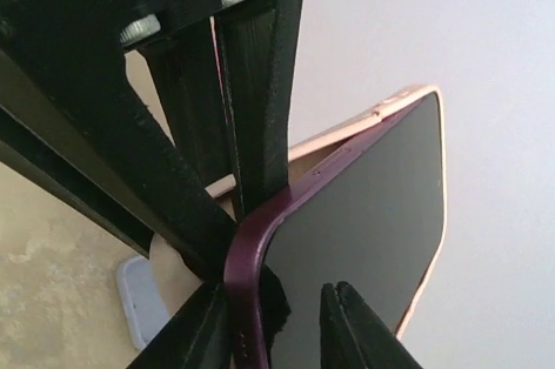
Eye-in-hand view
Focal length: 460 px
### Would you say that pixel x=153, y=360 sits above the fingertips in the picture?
No.

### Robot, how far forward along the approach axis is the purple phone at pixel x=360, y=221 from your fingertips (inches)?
1.3 in ahead.

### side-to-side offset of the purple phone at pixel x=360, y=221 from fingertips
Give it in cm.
2.3 cm to the right, roughly.

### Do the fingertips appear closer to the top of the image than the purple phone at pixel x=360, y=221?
No.

